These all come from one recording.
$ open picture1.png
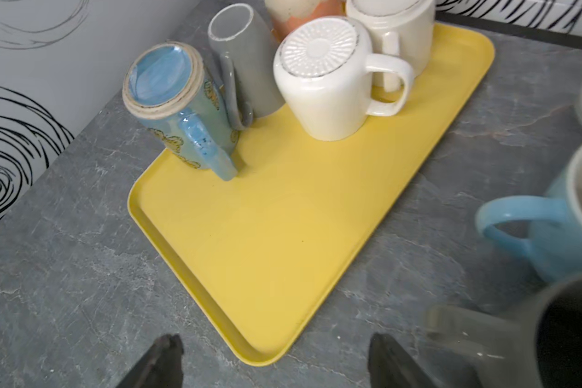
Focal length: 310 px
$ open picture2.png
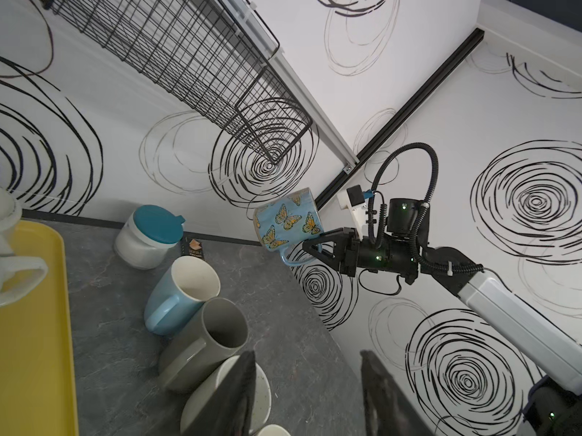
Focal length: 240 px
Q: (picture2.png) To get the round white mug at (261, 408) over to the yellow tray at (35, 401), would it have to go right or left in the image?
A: left
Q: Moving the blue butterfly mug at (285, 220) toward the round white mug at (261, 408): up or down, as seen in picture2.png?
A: down
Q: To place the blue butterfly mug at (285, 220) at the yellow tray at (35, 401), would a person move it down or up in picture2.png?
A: down
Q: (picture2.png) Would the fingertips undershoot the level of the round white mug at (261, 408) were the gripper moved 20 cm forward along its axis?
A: No
